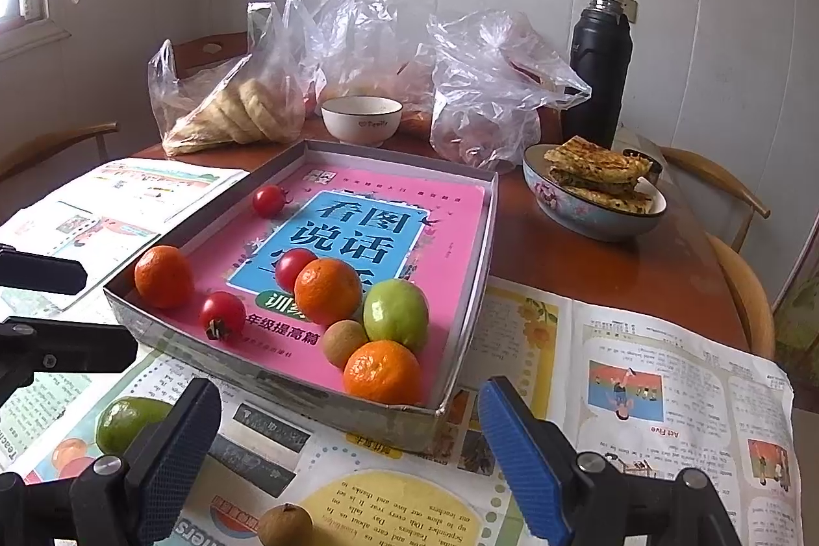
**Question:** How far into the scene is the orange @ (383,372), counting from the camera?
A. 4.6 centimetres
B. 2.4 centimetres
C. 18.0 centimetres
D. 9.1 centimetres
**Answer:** C.

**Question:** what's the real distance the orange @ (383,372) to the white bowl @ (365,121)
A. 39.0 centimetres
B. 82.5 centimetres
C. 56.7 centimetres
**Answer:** A.

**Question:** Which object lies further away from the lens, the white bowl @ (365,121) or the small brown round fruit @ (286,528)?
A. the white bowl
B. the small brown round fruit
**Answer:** A.

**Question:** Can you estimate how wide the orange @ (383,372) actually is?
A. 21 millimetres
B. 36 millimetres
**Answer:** B.

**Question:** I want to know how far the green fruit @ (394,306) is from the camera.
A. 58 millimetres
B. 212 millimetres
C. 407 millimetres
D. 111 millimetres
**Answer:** B.

